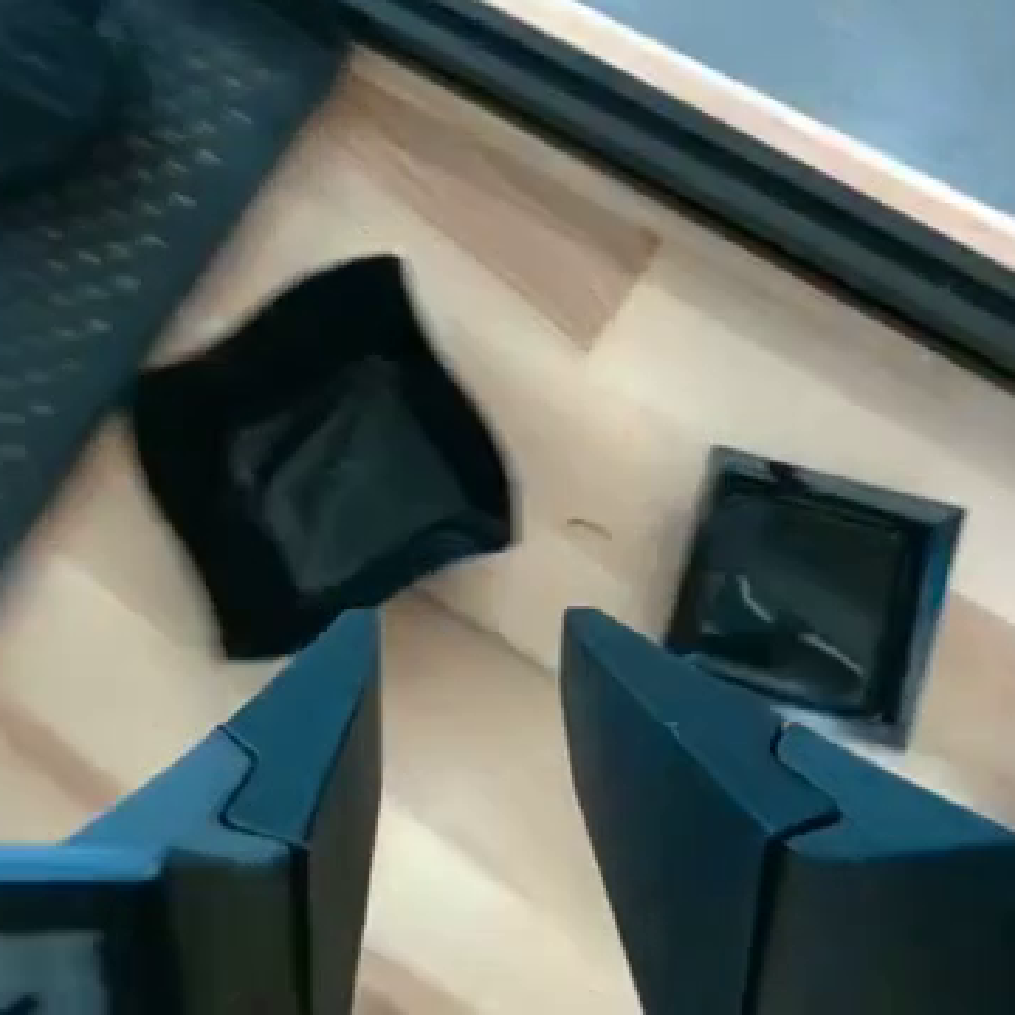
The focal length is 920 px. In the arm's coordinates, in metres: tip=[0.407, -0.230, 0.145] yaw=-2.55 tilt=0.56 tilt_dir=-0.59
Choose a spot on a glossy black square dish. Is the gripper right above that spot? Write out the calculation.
Glossy black square dish: at (813, 587)
Where the gripper would land: (569, 650)
Gap right in the picture ≈ 0.062 m
Gap up in the picture ≈ 0.016 m
Picture right, in the arm's axes = (cos(yaw), sin(yaw)) = (cos(-2.55), sin(-2.55)) = (-0.830, -0.558)
Picture up, in the arm's axes = (-sin(yaw), cos(yaw)) = (0.558, -0.830)
Move = gap right × picture right + gap up × picture up = 0.062 × (-0.830, -0.558) + 0.016 × (0.558, -0.830) = (-0.043, -0.048) m
Target = tip + move = (0.407, -0.230) + (-0.043, -0.048) = (0.364, -0.278) m
Distance to move = √((-0.043)² + (-0.048)²) = 0.064 m
Lined up (within 0.02 m)? 0.064 ≥ 0.02, so no
